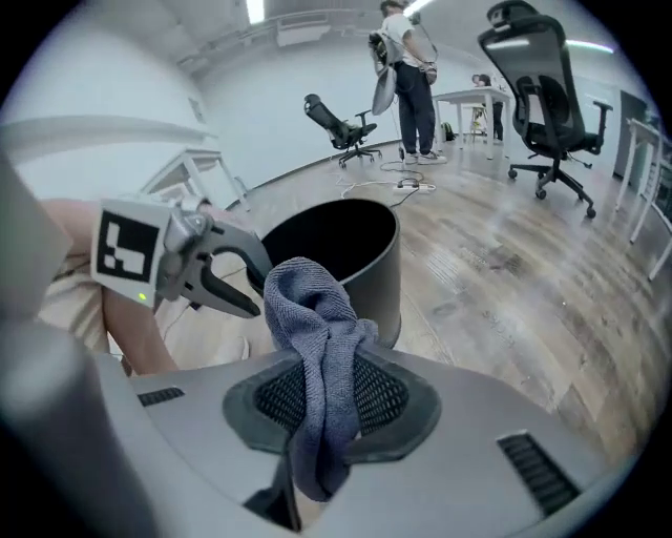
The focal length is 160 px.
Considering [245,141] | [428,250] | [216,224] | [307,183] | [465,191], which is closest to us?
[216,224]

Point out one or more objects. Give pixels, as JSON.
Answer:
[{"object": "blue-grey cloth", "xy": [312, 310]}]

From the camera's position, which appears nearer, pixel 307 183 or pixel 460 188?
pixel 460 188

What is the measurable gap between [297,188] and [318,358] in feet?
6.55

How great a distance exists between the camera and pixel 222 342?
0.43 meters

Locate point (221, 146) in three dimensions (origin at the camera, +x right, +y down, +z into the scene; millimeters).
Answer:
(-2372, -2526, 2439)

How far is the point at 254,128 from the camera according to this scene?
2436 millimetres

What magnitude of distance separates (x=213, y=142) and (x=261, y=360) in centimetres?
407.2

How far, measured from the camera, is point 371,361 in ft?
0.25

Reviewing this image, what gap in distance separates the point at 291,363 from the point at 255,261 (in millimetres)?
130

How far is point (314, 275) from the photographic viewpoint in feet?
0.33

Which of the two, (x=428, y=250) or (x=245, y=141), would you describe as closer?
(x=428, y=250)

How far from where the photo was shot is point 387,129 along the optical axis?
295.6 centimetres

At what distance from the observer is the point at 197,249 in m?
0.13

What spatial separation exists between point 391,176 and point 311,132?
9.165ft

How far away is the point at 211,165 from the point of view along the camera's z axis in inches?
48.53

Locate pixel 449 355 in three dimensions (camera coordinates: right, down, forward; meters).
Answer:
(0.230, 0.177, 0.251)

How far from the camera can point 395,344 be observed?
0.29m
